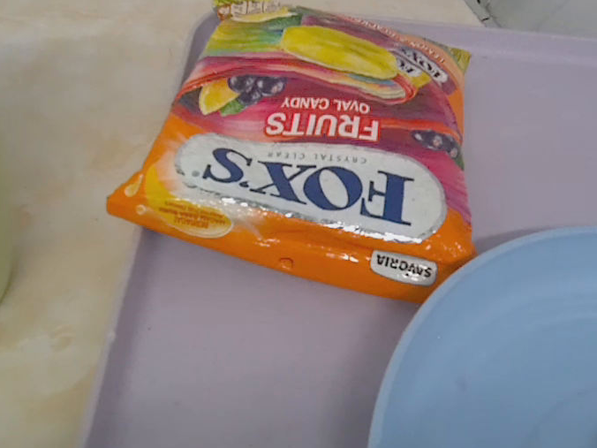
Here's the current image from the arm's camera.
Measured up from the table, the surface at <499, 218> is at 0.0 centimetres.
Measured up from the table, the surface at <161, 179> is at 2.9 centimetres.
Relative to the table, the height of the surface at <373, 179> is 3.0 centimetres.
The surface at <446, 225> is 2.6 centimetres above the table.
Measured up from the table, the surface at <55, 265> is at 0.0 centimetres.
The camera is 17.2 centimetres above the table.
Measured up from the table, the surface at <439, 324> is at 2.4 centimetres.
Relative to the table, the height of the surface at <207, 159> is 2.9 centimetres.
